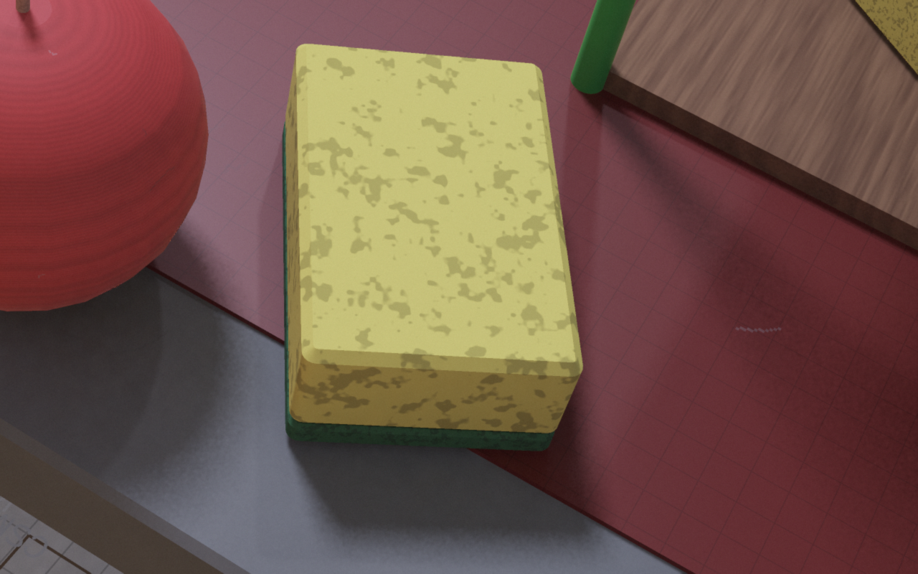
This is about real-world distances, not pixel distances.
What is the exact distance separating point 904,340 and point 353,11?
15.5 centimetres

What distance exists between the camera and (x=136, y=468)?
0.332m

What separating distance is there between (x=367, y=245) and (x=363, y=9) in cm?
10.5

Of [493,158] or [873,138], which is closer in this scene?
[493,158]

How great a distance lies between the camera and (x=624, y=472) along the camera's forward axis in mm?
352

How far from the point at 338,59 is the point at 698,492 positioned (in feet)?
0.395

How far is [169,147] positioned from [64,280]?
32 millimetres

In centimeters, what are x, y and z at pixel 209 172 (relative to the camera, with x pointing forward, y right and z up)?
(37.9, -5.6, 2.6)

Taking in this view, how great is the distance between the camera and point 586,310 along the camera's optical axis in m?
0.376

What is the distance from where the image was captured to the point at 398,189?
34.6 centimetres

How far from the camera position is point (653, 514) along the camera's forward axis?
34.7 cm

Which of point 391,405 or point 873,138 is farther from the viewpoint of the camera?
point 873,138

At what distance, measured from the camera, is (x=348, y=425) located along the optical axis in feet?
1.110

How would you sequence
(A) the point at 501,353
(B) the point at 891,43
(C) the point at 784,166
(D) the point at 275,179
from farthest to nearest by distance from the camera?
(B) the point at 891,43 > (C) the point at 784,166 > (D) the point at 275,179 > (A) the point at 501,353

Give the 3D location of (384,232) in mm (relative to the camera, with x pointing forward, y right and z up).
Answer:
(339, -15, 11)

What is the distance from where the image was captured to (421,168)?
13.82 inches

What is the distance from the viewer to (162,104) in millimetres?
315

